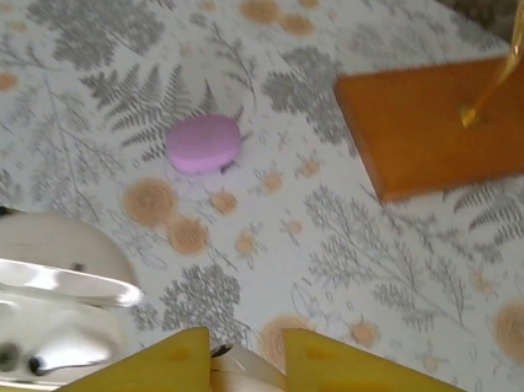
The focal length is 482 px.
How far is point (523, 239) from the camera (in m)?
0.383
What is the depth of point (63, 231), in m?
0.117
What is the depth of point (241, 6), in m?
0.490
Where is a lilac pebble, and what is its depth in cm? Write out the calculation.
Pixel: (203, 144)
Edges: (165, 150), (241, 137)
Size in the image = sqrt((241 - 165)^2 + (150 - 137)^2) = 77 px
True size: about 5.9 cm
Distance = focal length * true size / size in the image = 482 * 5.9 / 77 = 36.9 cm
